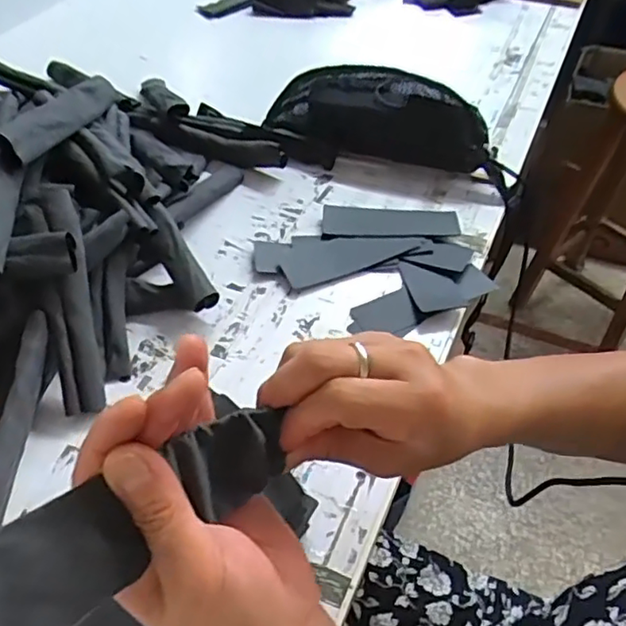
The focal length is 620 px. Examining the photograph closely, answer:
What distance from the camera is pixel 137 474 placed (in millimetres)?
236

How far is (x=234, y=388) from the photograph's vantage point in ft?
1.78

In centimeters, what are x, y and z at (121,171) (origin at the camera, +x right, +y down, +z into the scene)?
(-18.1, -13.4, 58.3)

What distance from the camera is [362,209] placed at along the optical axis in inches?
27.54

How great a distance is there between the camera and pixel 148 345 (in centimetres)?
58.0

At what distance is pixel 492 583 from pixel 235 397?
31.5cm

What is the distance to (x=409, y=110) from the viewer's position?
0.75 meters

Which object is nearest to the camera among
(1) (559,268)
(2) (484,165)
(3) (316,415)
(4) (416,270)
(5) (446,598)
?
(3) (316,415)

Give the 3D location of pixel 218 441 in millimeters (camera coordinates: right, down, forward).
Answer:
(-41, 56, 268)

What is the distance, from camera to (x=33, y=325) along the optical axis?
1.640 feet

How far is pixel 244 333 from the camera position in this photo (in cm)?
58.9

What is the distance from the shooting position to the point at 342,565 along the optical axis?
44.0 centimetres

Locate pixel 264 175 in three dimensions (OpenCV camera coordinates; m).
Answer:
(-0.060, -0.170, 0.759)

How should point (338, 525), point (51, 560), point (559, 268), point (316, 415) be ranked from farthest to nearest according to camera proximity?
point (559, 268)
point (338, 525)
point (316, 415)
point (51, 560)

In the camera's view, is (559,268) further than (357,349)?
Yes

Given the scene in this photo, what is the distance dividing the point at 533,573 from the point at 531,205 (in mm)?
792

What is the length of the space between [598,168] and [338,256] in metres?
0.99

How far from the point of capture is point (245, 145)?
0.74 m

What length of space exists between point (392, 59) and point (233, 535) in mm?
1200

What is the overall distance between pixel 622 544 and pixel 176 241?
1.12 meters

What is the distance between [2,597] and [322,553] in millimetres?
270

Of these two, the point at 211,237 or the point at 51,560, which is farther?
the point at 211,237

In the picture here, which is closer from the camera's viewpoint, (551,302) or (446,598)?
(446,598)
